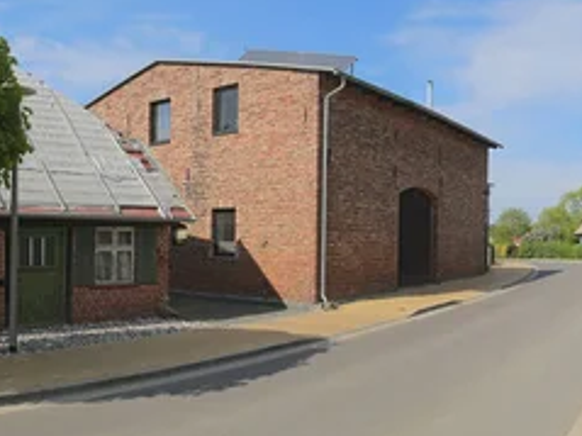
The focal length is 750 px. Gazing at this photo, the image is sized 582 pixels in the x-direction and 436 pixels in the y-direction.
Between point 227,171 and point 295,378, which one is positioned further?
point 227,171

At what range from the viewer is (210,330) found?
14.0 metres

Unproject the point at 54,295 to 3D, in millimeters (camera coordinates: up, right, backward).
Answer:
(-1479, -4420, -14984)

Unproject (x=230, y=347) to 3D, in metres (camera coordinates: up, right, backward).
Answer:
(-2.00, -0.91, -11.91)

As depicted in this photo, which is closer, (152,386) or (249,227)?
(152,386)

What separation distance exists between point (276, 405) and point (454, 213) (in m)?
20.6

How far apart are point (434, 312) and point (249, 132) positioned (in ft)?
23.6

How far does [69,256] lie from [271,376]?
6735 mm

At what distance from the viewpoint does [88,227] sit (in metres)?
15.3

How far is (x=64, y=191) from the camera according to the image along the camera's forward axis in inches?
604

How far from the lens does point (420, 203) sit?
26.1 metres

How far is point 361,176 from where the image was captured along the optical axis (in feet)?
68.3

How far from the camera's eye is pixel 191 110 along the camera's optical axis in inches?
893

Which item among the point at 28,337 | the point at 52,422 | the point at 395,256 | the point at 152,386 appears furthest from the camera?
the point at 395,256

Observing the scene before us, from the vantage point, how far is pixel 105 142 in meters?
17.8

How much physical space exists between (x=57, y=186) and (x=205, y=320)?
3955 mm

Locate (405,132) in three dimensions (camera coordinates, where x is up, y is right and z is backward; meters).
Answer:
(2.69, 3.63, -23.41)

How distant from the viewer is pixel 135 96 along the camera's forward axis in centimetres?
2518

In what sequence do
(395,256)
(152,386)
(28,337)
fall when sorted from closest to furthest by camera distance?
(152,386), (28,337), (395,256)

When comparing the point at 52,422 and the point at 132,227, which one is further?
the point at 132,227

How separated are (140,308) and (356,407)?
9165 millimetres

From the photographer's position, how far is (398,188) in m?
22.9

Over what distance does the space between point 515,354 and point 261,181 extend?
10.7 m
